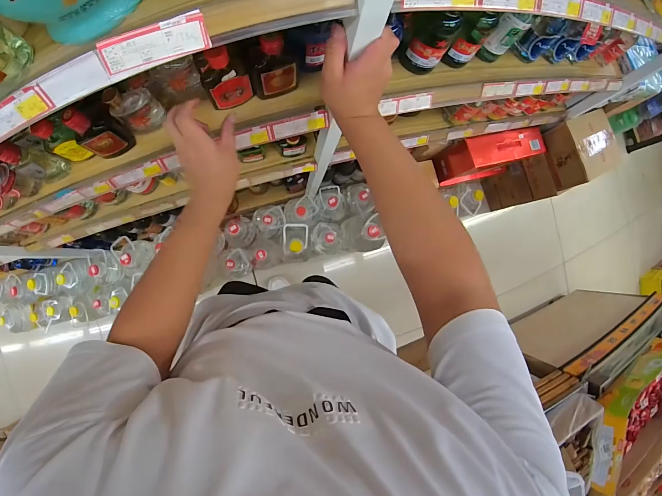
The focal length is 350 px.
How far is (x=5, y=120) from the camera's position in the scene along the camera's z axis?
204 millimetres

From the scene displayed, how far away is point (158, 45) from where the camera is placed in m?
0.225

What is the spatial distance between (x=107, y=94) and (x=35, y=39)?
0.561 ft

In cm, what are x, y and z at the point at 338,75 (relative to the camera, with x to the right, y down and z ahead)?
(1.5, -18.4, 34.5)

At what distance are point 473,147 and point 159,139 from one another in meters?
0.883

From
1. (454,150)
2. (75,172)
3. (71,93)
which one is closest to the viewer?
(71,93)

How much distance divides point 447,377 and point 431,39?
1.486 feet

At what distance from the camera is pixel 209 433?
0.667 ft

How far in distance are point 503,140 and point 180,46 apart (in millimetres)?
1065

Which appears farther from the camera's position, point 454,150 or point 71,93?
point 454,150

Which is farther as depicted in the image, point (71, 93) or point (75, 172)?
point (75, 172)

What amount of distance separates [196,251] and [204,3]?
28.7 cm

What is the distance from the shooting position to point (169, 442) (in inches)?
7.21

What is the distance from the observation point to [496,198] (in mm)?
1561

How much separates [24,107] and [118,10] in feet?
0.421

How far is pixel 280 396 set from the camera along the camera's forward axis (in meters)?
0.295

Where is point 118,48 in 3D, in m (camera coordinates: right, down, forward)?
(-0.162, -0.165, 0.211)

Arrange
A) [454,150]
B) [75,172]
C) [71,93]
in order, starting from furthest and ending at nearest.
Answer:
[454,150]
[75,172]
[71,93]

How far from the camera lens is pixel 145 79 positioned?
0.459m

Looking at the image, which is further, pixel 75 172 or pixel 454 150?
pixel 454 150

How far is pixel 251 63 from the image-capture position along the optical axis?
1.464ft

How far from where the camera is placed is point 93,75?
220 millimetres

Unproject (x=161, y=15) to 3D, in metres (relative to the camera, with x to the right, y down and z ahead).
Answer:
(-0.123, -0.189, 0.210)
